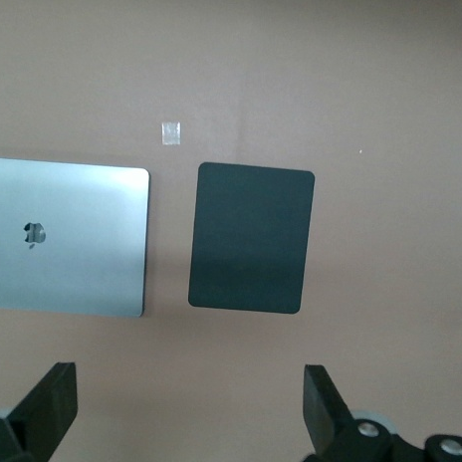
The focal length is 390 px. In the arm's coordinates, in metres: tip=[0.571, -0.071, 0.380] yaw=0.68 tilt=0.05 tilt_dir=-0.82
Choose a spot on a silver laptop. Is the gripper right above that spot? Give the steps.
Silver laptop: at (27, 235)
Where the gripper would land: (207, 234)
Error right in the picture ~ -0.250 m
Error up in the picture ~ 0.004 m
Picture right, in the arm's axes = (cos(yaw), sin(yaw)) = (cos(0.68), sin(0.68)) = (0.778, 0.629)
Picture up, in the arm's axes = (-sin(yaw), cos(yaw)) = (-0.629, 0.778)
Move = error right * picture right + error up * picture up = -0.250 * (0.778, 0.629) + 0.004 * (-0.629, 0.778) = (-0.197, -0.154) m
New position = tip + move = (0.571, -0.071) + (-0.197, -0.154) = (0.374, -0.225) m
Length of the move = sqrt((-0.197)**2 + (-0.154)**2) = 0.250 m
Lined up (within 0.02 m)? 0.250 >= 0.02, so no
